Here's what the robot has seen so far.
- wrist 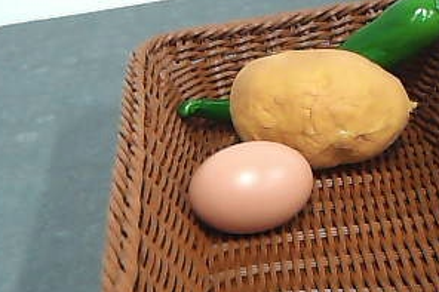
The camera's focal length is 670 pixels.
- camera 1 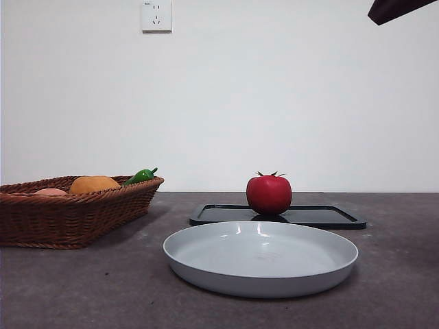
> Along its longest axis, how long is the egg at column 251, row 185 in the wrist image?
I'd guess 60 mm.
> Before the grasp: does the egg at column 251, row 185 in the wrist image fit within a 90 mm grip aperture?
Yep.
